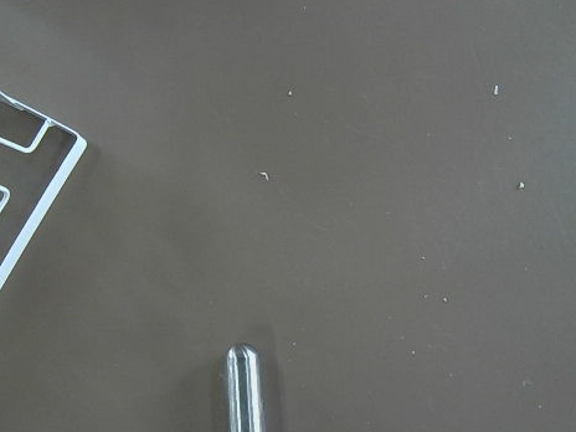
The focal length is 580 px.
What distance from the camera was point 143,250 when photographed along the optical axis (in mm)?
398

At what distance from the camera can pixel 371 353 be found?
0.38 metres

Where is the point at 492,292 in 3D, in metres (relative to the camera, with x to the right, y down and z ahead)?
(0.139, 0.052, 0.391)

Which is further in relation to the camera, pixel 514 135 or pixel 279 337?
pixel 514 135

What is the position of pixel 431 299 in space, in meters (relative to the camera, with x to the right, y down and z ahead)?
(0.097, 0.057, 0.390)

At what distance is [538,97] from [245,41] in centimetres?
21.7

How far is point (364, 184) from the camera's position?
1.335 ft

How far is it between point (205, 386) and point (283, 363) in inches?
2.12

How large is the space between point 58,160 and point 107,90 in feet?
0.20

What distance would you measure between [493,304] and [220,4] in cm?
29.3

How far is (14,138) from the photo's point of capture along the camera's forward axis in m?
0.41

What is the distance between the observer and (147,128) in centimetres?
41.6

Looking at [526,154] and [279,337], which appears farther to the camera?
[526,154]

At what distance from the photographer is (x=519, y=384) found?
37.9 centimetres

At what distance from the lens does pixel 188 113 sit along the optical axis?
0.42 m

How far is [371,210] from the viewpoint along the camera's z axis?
15.87 inches

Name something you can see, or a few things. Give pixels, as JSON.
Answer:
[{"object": "white wire rack", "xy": [15, 224]}]
